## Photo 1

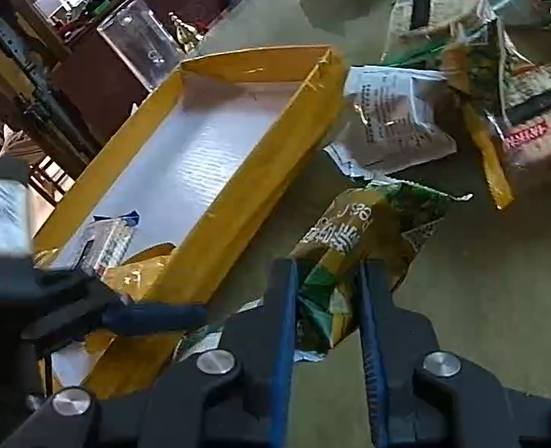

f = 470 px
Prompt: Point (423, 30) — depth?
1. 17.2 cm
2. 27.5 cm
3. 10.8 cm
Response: 2

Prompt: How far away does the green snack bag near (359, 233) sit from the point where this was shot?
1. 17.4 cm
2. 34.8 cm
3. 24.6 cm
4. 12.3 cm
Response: 4

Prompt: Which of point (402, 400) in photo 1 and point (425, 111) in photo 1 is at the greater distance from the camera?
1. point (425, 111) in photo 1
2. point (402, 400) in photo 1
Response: 1

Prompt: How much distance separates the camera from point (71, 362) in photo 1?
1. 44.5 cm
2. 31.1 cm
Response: 2

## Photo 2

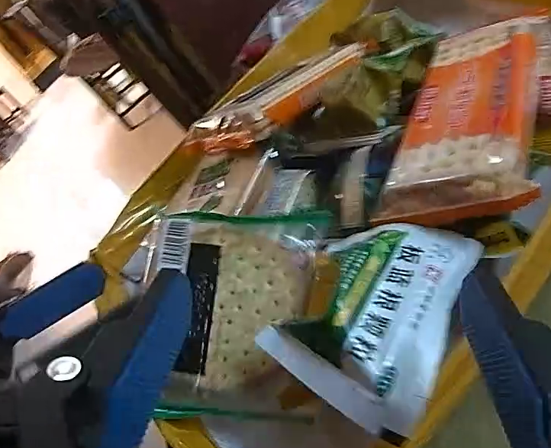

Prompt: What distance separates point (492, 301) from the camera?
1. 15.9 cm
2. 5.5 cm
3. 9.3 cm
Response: 3

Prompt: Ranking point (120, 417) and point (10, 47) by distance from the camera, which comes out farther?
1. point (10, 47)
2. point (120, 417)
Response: 1

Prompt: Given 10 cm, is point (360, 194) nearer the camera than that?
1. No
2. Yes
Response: 1

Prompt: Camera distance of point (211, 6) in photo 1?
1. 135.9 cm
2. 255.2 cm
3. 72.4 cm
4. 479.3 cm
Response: 1

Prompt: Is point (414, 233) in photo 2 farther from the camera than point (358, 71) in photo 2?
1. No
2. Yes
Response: 1

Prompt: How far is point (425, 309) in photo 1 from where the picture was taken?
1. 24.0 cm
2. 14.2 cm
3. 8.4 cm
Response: 1

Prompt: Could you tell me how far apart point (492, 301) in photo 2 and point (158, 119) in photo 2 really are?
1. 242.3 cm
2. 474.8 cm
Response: 1

